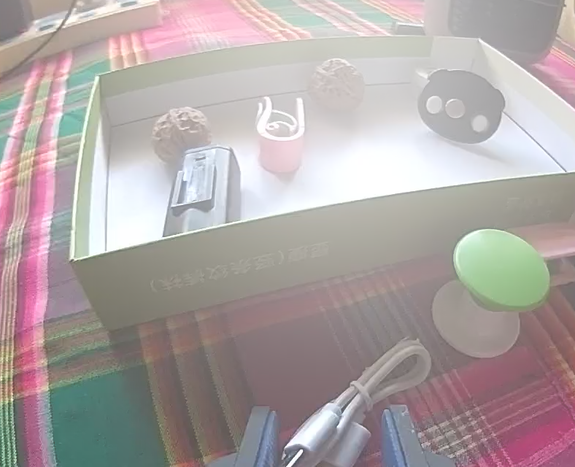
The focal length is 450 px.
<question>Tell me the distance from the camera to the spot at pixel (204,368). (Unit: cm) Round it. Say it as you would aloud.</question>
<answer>Fourteen centimetres</answer>
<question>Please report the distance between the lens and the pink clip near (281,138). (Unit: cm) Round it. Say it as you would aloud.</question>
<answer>Twenty centimetres</answer>
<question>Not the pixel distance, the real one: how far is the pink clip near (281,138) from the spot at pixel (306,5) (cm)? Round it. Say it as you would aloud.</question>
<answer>Thirty-one centimetres</answer>
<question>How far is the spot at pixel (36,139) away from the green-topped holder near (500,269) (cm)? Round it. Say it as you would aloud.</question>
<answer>Twenty-six centimetres</answer>
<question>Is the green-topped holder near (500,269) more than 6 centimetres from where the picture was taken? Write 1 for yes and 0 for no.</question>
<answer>1</answer>
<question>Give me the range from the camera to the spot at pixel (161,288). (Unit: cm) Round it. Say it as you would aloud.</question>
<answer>Fourteen centimetres</answer>
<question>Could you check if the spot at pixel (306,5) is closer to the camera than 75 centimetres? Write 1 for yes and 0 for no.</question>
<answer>1</answer>
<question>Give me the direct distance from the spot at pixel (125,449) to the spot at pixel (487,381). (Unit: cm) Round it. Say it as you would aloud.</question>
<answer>Twelve centimetres</answer>
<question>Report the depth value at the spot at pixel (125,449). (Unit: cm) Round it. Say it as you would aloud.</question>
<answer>Twelve centimetres</answer>
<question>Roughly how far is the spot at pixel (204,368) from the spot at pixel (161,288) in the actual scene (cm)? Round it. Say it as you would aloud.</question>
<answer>Three centimetres</answer>
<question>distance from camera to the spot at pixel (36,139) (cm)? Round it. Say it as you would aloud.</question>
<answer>Twenty-four centimetres</answer>
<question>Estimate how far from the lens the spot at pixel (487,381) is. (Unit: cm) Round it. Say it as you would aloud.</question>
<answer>Thirteen centimetres</answer>
